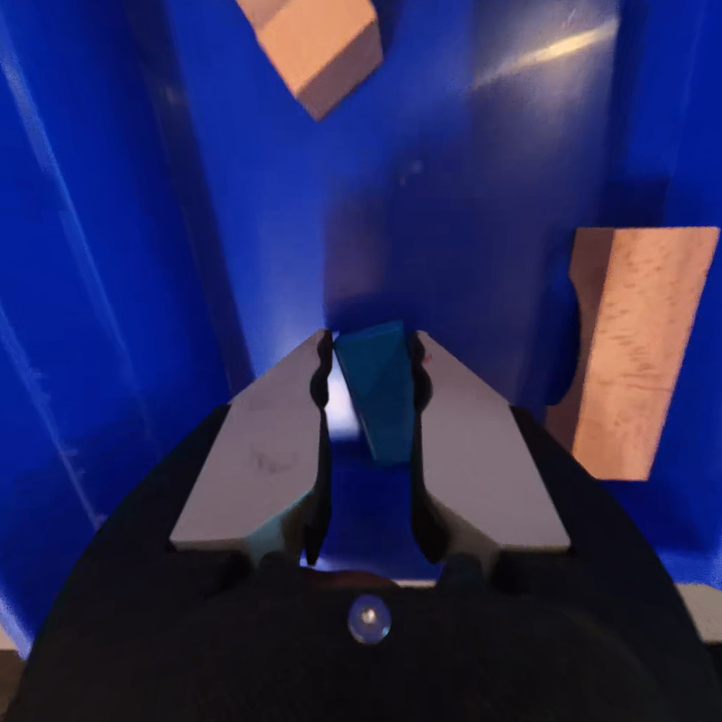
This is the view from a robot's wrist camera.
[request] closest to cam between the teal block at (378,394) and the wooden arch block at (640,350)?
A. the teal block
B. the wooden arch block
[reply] B. the wooden arch block
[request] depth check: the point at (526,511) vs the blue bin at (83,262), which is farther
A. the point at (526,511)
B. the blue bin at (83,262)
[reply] B. the blue bin at (83,262)
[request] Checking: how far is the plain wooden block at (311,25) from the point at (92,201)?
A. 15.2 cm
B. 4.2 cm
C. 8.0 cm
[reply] C. 8.0 cm
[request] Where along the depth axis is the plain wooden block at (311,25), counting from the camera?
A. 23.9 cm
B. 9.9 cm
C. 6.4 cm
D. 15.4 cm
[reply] B. 9.9 cm
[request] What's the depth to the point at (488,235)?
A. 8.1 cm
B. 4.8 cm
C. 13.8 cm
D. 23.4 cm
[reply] C. 13.8 cm
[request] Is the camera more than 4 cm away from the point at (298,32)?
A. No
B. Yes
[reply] B. Yes
